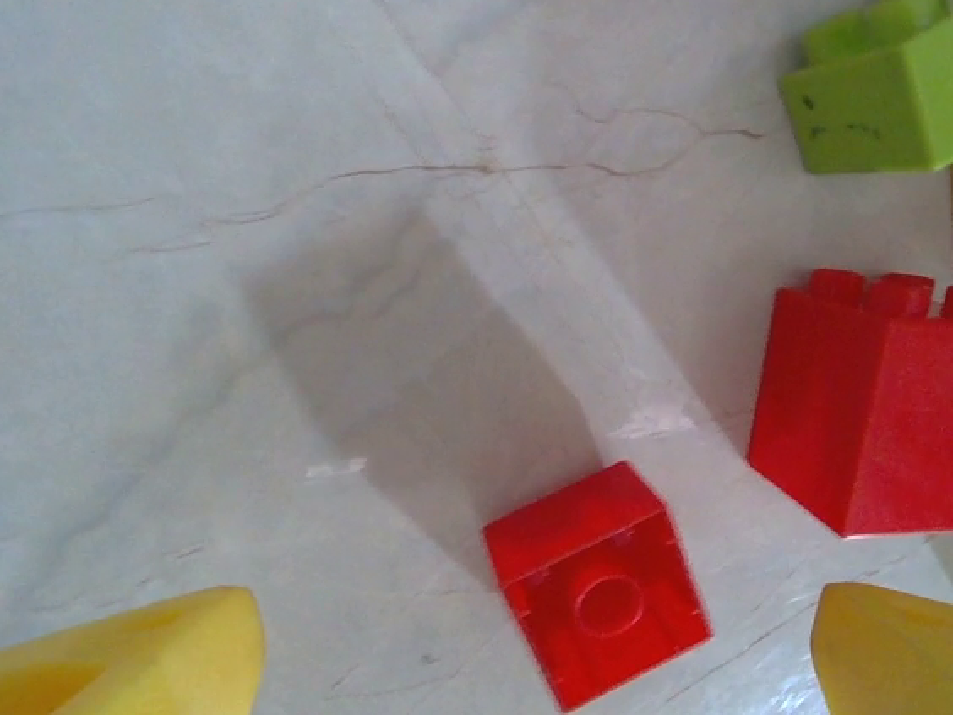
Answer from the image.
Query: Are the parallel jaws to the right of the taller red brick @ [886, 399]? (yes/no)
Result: no
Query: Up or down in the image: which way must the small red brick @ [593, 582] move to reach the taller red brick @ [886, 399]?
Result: up
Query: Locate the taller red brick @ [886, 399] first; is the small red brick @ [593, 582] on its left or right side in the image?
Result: left
